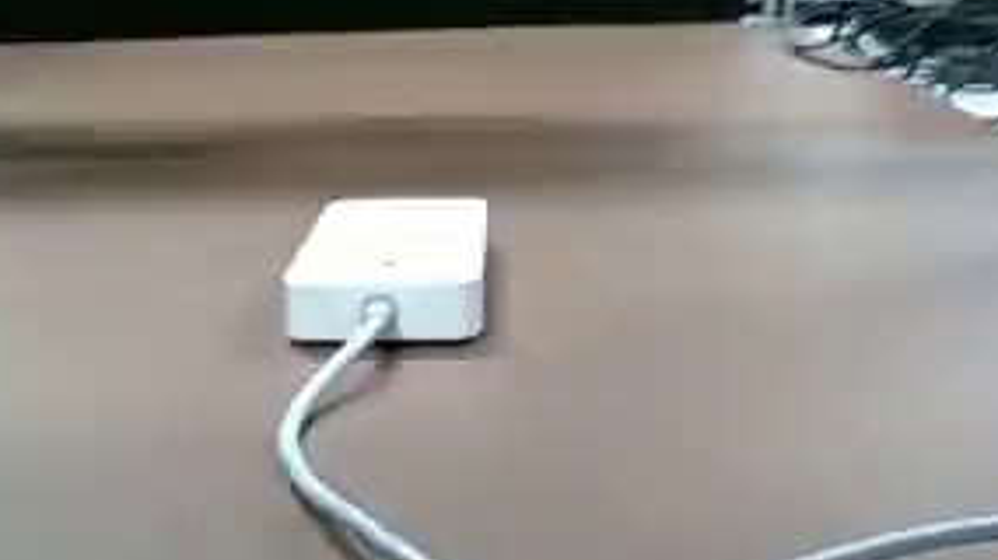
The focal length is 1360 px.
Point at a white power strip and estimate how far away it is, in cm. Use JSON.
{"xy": [411, 253], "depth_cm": 63.0}
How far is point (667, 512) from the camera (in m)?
0.43
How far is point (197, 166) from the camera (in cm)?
100.5
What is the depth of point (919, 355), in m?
0.57
